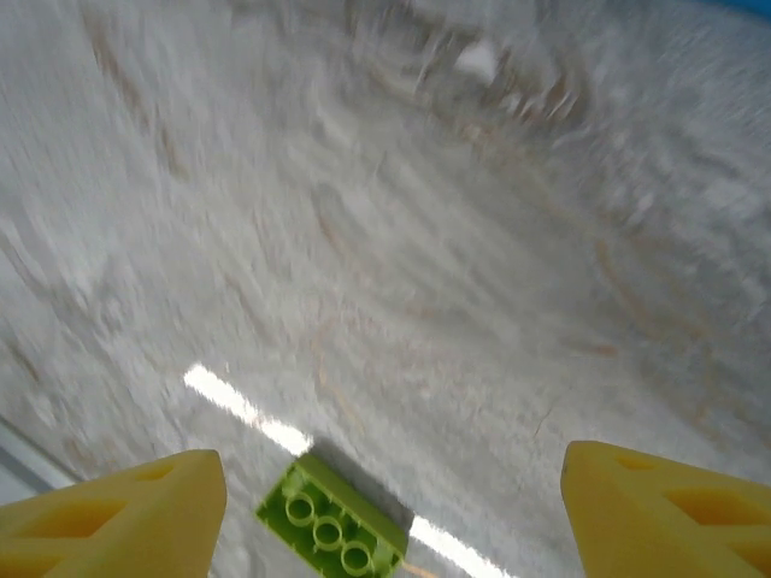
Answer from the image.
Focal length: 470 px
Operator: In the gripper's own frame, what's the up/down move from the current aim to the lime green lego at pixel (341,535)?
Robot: down by 11.2 centimeters
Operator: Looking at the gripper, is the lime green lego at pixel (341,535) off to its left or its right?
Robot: left
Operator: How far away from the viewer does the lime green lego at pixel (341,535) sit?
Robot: 20.3 centimeters
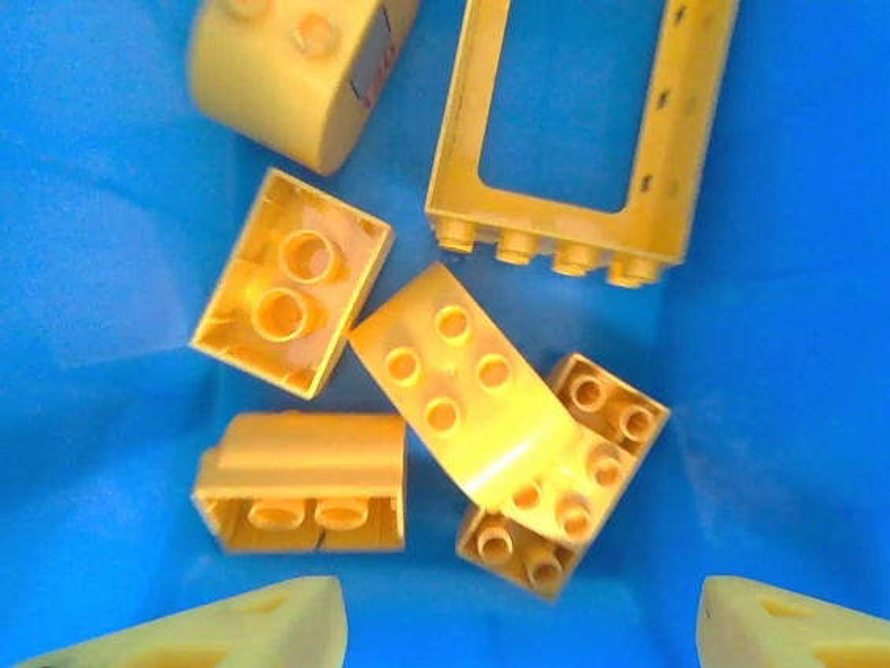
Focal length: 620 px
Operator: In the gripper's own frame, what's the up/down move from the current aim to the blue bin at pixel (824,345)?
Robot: up by 2.9 centimeters
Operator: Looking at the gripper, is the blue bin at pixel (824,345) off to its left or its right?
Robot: right
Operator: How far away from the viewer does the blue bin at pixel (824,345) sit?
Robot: 11.1 centimeters
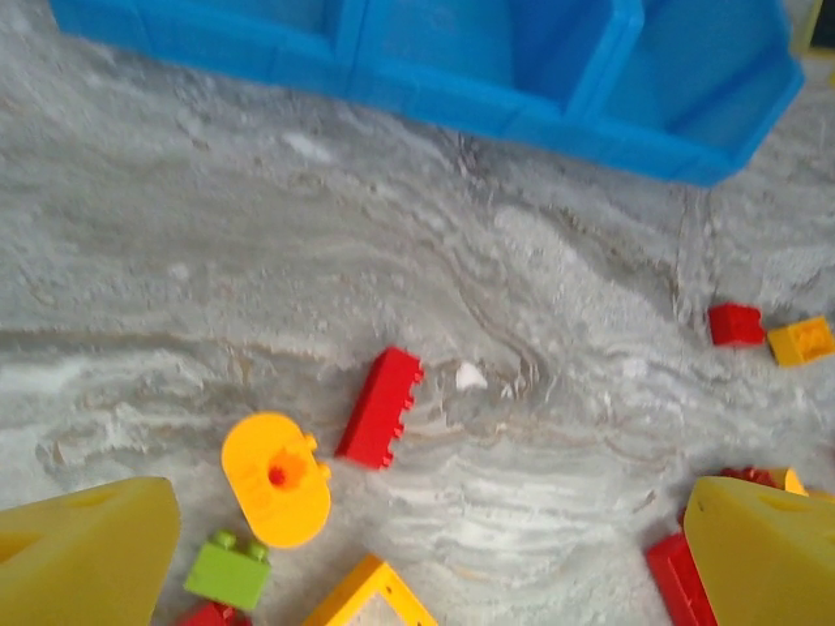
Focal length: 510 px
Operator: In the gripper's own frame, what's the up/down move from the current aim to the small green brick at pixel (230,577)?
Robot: down by 12.6 centimeters
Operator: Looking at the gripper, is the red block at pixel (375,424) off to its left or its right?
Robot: left
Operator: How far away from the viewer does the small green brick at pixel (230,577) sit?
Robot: 21.9 centimeters
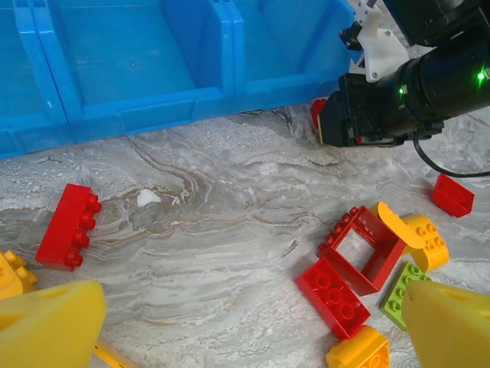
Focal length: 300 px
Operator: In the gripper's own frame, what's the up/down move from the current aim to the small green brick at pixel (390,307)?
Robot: down by 15.7 centimeters
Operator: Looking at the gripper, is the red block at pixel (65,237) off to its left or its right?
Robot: left
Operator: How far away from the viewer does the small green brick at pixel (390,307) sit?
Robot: 28.5 centimeters
